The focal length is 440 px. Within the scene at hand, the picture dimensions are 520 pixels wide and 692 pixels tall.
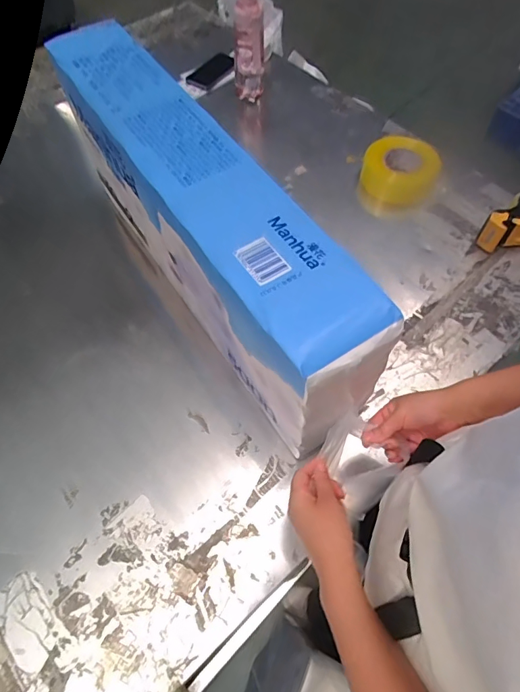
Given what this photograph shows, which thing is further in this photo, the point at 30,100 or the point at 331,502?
the point at 30,100

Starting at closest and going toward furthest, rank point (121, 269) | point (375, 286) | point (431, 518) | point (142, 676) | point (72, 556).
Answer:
point (431, 518)
point (375, 286)
point (142, 676)
point (72, 556)
point (121, 269)

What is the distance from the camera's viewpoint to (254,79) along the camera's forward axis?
1.14m

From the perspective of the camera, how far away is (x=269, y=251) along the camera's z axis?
1.605 feet

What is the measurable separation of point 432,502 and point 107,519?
19.39 inches

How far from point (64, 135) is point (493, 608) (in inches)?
49.51

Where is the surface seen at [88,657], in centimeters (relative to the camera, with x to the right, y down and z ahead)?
(-22.3, 40.5, 56.9)

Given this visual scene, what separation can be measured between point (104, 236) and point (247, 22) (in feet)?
1.98

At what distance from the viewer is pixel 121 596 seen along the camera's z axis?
1.970 feet

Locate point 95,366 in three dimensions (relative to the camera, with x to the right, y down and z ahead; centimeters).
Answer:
(-28.6, 3.6, 76.3)

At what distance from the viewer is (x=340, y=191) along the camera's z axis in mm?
1022

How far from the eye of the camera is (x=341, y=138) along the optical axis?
3.644ft

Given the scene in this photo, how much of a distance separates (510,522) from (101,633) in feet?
1.85

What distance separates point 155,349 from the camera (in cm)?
78.8

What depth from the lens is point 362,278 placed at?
46.1 centimetres

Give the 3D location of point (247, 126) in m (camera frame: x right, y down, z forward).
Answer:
(-0.036, -0.640, 1.277)

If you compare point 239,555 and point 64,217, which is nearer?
point 239,555

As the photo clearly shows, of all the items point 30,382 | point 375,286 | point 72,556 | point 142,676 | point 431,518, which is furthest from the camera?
point 30,382

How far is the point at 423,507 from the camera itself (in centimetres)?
35.9

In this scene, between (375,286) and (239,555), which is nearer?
(375,286)

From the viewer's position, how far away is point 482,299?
0.86 meters

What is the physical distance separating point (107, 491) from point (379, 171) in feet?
2.79

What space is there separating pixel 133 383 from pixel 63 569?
0.945 feet
